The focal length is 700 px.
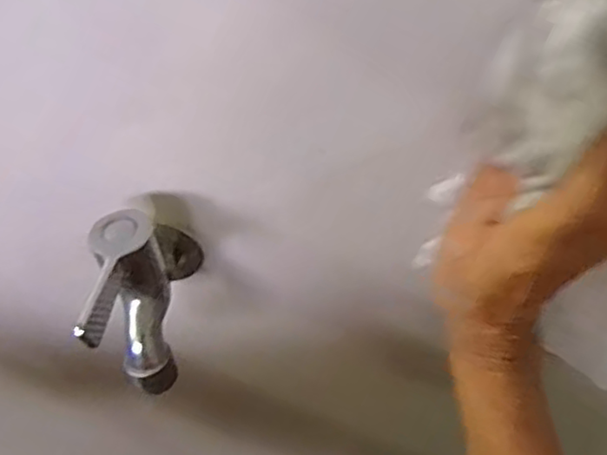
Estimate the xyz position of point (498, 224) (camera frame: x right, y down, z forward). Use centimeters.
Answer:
(8.5, -0.1, 30.3)

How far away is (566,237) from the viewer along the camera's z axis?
28.7 centimetres

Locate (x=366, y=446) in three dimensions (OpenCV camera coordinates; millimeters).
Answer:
(56, 195, 621)

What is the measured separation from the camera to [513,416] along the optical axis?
12.85 inches

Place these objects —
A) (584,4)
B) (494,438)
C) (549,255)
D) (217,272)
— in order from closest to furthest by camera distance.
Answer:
(584,4) → (549,255) → (494,438) → (217,272)

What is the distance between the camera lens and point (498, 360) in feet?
1.089

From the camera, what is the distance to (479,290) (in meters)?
0.316

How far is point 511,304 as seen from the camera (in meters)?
0.318

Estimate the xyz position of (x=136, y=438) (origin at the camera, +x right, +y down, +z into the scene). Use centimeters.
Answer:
(-17.8, 22.6, 75.8)

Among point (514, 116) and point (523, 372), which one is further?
point (523, 372)

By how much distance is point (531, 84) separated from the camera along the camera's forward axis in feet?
0.837

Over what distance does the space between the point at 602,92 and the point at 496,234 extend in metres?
0.079

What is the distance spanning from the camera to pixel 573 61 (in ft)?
0.819

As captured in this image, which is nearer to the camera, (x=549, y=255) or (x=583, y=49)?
(x=583, y=49)

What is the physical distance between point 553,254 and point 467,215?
4.1cm

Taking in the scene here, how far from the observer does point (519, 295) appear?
12.38 inches

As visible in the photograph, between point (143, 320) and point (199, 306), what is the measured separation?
7.7cm

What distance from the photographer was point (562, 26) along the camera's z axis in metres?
0.248

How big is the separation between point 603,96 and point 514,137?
3.5cm

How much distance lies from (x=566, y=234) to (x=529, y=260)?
0.020 m

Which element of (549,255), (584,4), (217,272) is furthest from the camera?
(217,272)

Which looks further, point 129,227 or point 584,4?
point 129,227
